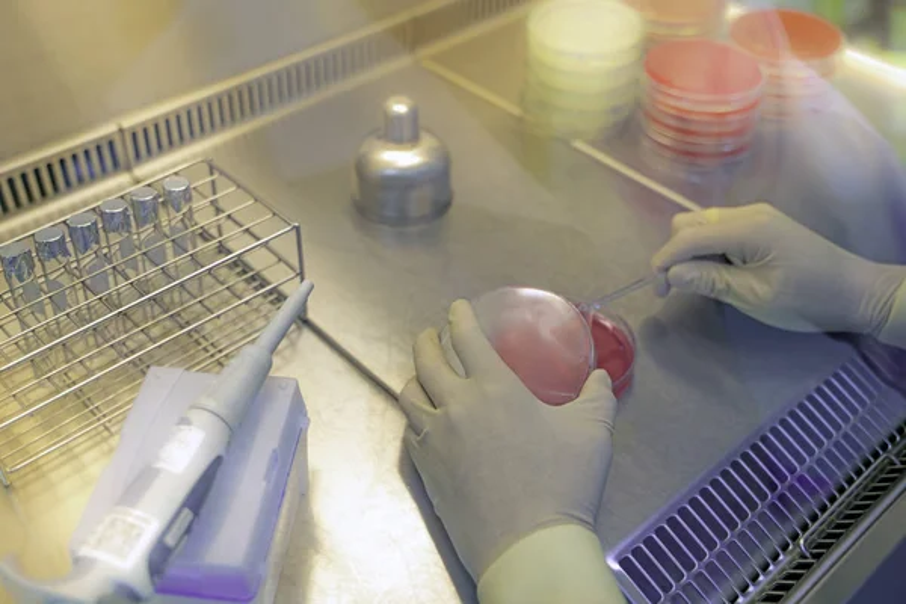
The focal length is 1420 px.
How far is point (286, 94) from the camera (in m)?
1.282
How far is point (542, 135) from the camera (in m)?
1.291
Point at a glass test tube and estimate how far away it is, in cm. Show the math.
Pixel: (91, 271)
Opposite edges: (82, 212), (101, 345)
Size in the image = sqrt((101 - 82)^2 + (345 - 212)^2) = 134 px
Real size: about 9.6 cm
Depth = focal length * real size / size in the image = 1420 * 9.6 / 134 = 101.7 cm
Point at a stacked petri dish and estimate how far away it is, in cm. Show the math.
Pixel: (699, 101)
Opposite edges: (696, 165), (704, 40)
Size in the image = sqrt((704 - 696)^2 + (165 - 40)^2) = 125 px
Real size: about 11.2 cm
Depth = focal length * real size / size in the image = 1420 * 11.2 / 125 = 127.2 cm
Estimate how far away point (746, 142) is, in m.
1.270
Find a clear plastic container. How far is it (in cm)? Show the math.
Pixel: (539, 340)
Opposite edges: (491, 292), (583, 385)
Size in the image = sqrt((583 - 491)^2 + (385 - 292)^2) = 131 px
Real size: about 9.4 cm
Depth = focal length * real size / size in the image = 1420 * 9.4 / 131 = 101.9 cm
